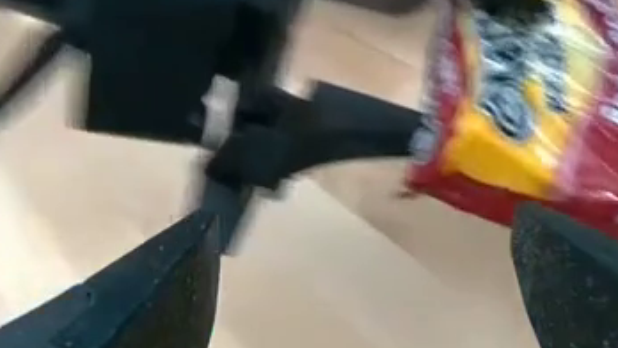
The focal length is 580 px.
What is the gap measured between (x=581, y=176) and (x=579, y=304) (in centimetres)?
10.3

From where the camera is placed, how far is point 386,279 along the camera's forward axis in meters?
0.299

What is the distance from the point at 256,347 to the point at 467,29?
0.202m

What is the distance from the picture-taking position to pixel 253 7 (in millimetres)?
176

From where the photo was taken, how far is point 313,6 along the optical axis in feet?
1.353

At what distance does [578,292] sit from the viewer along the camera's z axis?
3.34 inches

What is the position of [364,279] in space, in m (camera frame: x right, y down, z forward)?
(0.029, 0.055, 0.304)

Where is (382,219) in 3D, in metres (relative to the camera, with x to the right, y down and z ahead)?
(0.040, 0.024, 0.316)

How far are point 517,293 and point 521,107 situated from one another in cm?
11.8

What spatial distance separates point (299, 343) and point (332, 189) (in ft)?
0.288

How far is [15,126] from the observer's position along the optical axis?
0.490 meters

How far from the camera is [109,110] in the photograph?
0.494ft

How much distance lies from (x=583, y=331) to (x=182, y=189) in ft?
1.067

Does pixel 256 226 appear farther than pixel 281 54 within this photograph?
Yes

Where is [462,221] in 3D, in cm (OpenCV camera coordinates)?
(7.9, 2.4, 29.7)

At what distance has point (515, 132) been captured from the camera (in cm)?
18.1

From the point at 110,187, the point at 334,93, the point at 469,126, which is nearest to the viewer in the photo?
the point at 469,126

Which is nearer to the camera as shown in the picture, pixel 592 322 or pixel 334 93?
pixel 592 322

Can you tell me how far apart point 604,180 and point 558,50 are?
4.8 cm

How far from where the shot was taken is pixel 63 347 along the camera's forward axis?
0.059m

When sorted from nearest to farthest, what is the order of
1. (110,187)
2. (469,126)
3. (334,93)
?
(469,126)
(334,93)
(110,187)

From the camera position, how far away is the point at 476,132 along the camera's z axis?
0.179 m

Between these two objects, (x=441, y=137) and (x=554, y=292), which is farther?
(x=441, y=137)
